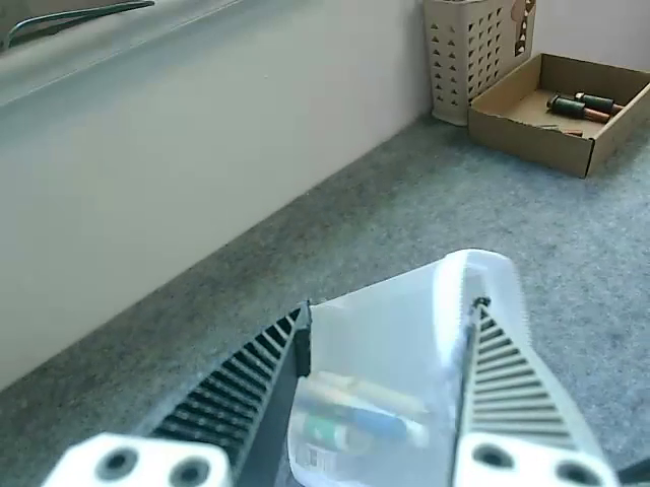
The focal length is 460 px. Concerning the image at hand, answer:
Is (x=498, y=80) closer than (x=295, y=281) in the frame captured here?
No

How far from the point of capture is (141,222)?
487 mm

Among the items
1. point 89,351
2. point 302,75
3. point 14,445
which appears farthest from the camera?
point 302,75

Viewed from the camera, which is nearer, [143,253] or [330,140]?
[143,253]

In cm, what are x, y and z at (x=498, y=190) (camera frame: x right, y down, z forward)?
(19.5, -5.9, 51.7)

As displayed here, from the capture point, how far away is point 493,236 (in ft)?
1.523

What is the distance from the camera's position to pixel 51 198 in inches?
16.72

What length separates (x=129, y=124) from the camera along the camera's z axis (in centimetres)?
43.9

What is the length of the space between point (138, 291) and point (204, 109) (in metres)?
0.213

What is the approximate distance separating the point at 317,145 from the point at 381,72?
133 millimetres

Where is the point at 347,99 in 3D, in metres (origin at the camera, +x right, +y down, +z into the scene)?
(0.030, -0.185, 0.594)

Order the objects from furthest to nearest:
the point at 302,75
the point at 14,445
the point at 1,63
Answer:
the point at 302,75 → the point at 14,445 → the point at 1,63

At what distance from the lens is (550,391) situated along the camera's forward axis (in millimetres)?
88

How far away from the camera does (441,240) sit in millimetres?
476

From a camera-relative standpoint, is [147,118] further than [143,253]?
No

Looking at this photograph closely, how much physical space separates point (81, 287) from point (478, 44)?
553 millimetres

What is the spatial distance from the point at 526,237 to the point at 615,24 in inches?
21.47

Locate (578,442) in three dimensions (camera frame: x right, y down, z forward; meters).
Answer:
(0.042, 0.033, 0.077)

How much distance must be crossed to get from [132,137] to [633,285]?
1.543ft

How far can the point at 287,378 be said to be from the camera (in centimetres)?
11.2

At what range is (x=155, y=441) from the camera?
0.080 meters

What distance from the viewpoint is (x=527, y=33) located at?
64.4 centimetres

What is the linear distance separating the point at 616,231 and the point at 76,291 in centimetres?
53.3
